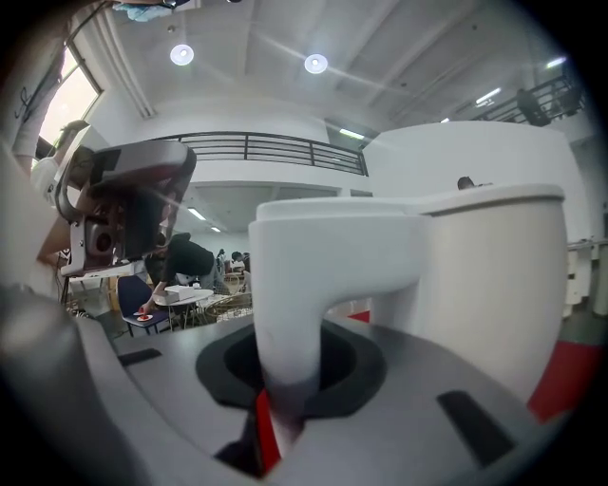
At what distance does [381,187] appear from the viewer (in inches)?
110.46

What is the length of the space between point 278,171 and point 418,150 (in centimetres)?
261.0

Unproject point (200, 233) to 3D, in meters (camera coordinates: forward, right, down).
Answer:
(4.672, -3.709, -0.289)

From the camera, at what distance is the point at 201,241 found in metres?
4.681

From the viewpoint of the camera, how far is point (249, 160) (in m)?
2.402

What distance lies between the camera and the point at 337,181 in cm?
291.2

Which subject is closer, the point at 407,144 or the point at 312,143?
the point at 407,144

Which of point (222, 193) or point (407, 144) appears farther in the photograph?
point (222, 193)

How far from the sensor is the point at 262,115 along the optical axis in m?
2.606

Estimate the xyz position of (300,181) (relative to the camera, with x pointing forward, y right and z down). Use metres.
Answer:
(2.672, -0.014, -1.172)

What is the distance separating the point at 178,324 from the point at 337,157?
13.653 ft

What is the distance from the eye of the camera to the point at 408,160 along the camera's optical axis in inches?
82.44

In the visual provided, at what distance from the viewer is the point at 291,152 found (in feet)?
9.142

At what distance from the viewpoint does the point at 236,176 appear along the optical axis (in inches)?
91.82

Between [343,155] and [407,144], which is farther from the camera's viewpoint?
[343,155]

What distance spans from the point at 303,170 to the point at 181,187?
2945mm

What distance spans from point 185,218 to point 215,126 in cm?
286.5
